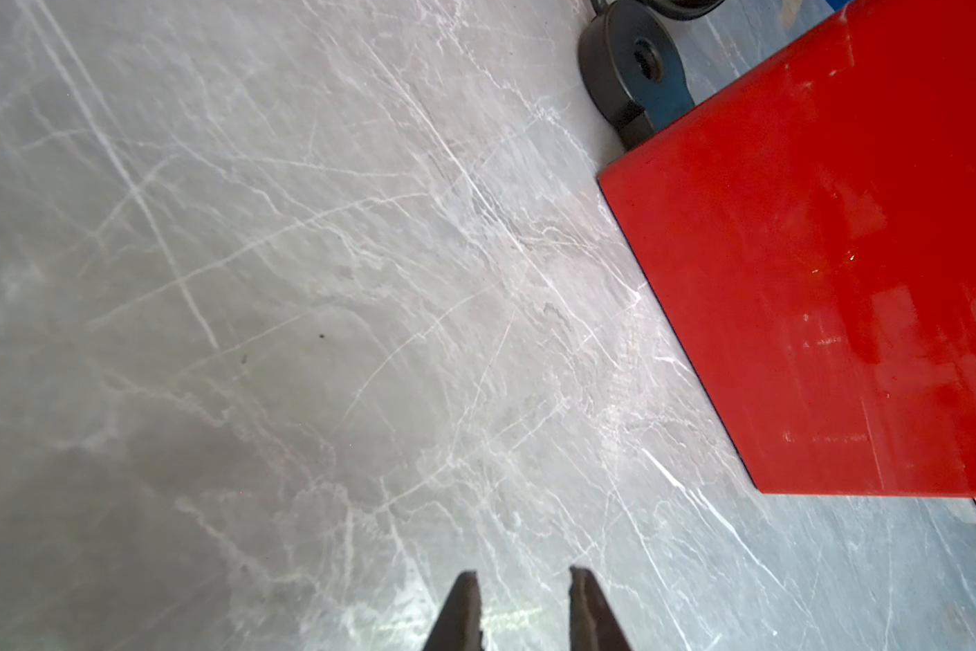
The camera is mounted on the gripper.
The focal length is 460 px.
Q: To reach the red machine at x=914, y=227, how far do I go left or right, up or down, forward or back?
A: 12.8 centimeters right, 4.7 centimeters up, 9.0 centimeters forward
